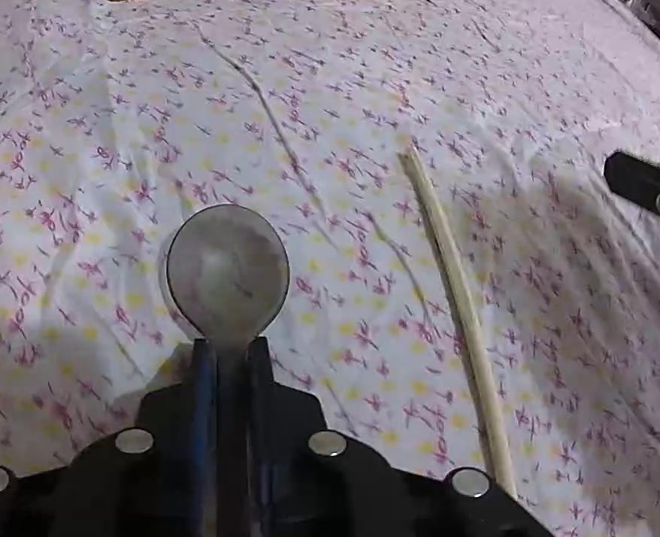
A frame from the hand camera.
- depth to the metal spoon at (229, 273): 13.0 cm
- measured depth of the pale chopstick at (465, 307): 15.2 cm
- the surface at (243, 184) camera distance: 15.6 cm
